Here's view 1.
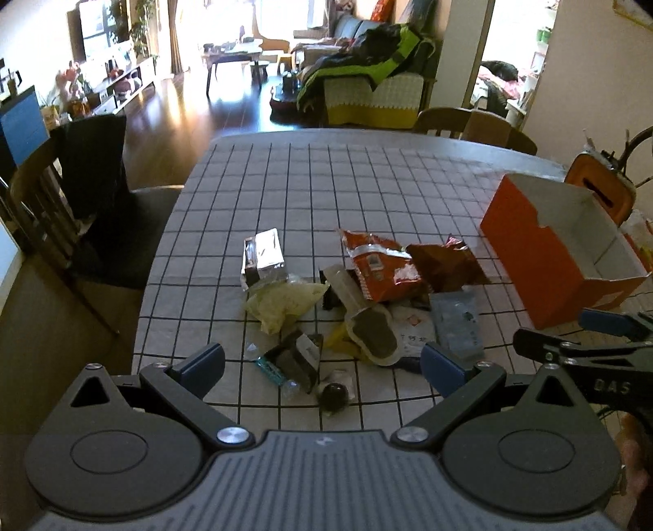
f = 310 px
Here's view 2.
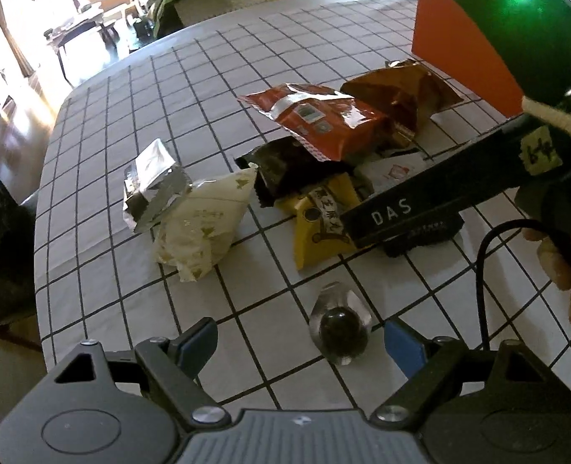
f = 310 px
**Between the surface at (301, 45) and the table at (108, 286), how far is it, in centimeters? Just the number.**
36.5

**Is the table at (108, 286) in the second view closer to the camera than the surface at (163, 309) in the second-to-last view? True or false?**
True

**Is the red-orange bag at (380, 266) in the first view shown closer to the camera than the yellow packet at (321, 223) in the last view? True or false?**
False

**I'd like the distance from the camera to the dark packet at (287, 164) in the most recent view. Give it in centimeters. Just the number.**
21.1

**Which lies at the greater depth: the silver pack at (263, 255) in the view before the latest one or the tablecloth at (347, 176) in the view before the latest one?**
tablecloth

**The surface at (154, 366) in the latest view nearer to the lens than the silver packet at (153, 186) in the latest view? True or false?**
True

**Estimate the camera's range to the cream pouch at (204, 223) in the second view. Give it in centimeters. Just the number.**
17.7

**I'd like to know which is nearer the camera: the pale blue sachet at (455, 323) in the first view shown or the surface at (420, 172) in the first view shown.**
pale blue sachet at (455, 323) in the first view shown

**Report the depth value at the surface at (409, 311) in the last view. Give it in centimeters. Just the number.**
17.9

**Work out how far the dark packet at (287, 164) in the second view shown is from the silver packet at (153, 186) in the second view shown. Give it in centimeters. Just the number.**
8.9

